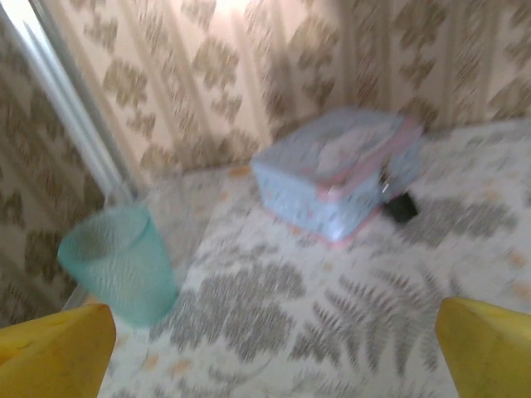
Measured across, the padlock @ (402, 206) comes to 0.030 m.
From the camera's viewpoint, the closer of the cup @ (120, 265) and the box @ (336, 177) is the cup.
